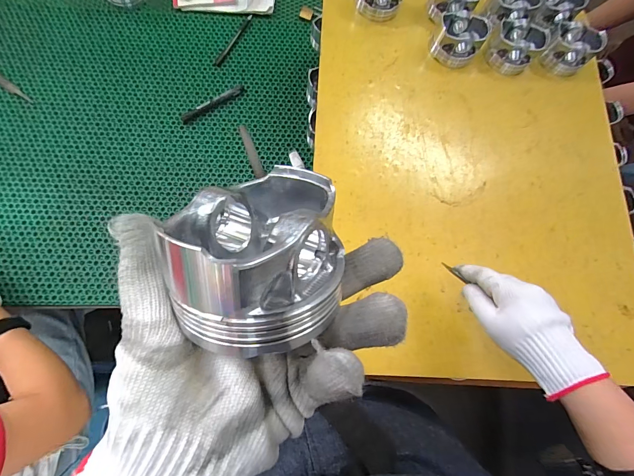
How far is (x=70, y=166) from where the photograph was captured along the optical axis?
625 mm

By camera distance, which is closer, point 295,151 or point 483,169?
point 483,169

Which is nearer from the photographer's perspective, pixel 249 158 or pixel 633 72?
pixel 249 158

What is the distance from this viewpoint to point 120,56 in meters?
0.685

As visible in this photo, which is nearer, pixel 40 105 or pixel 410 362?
pixel 410 362

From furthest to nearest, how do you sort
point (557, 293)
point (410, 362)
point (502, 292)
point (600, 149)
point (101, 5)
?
point (101, 5), point (600, 149), point (557, 293), point (410, 362), point (502, 292)

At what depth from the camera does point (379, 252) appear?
0.167 m

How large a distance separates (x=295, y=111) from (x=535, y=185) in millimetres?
464

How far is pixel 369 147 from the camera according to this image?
494 millimetres

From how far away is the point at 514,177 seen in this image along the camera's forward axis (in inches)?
19.75

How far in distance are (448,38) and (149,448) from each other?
61.2cm

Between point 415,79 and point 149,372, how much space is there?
557mm

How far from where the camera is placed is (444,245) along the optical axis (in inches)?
18.43

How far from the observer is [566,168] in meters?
0.508

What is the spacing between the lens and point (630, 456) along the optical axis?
257 millimetres

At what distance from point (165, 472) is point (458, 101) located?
1.912 ft

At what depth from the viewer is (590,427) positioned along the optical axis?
0.279 meters

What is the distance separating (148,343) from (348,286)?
0.307 feet

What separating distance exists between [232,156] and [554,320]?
22.74 inches

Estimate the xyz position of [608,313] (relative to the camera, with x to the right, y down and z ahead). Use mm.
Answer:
(416, 108, 463)

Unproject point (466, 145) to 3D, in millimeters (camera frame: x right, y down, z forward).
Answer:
(235, -146, 511)

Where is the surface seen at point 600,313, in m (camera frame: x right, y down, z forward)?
(0.406, 0.108, 0.465)

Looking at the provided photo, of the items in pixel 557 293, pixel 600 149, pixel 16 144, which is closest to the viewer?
pixel 557 293
